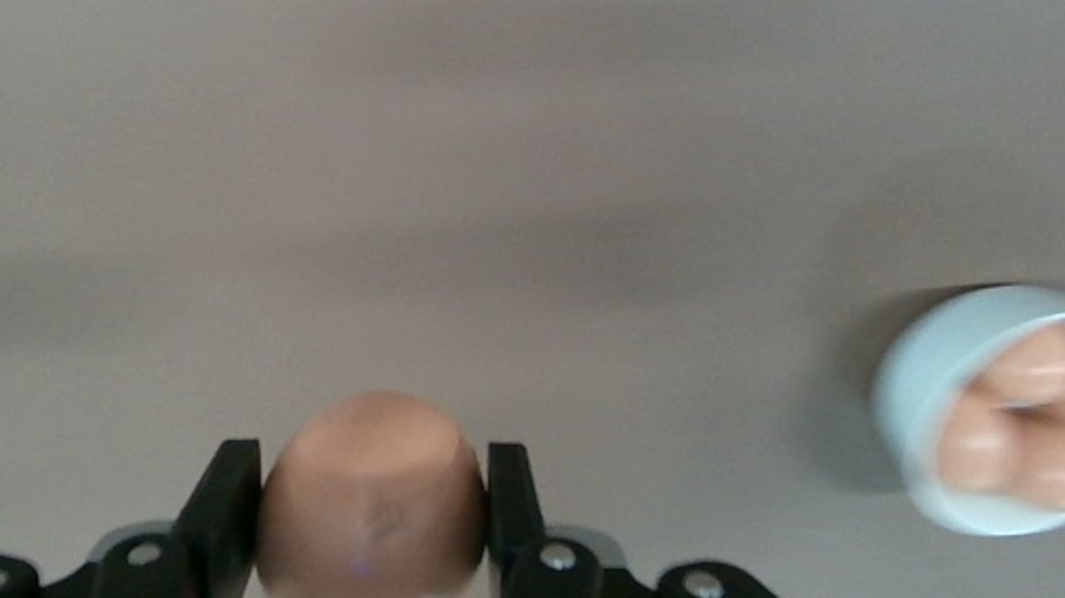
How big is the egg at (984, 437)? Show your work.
True size ≈ 3.9 cm
Edge pixels: (960, 488), (999, 409)
Apparent size = √((999 - 960)² + (488 - 409)²) = 88 px
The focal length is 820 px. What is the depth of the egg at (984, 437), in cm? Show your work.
Distance from the camera = focal length · true size / apparent size = 820 · 3.9 / 88 = 36.3 cm
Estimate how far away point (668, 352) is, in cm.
36.8
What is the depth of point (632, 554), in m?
0.409
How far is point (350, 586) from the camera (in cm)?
13.7
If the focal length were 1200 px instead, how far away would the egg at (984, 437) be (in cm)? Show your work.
Distance from the camera = focal length · true size / apparent size = 1200 · 3.9 / 88 = 53.2 cm
